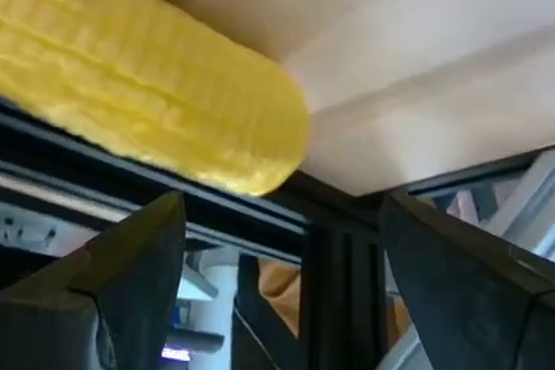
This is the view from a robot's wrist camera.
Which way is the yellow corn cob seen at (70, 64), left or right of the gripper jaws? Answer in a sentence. I'm going with left.
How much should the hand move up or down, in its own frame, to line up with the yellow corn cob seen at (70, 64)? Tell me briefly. Should be 1.6in up.
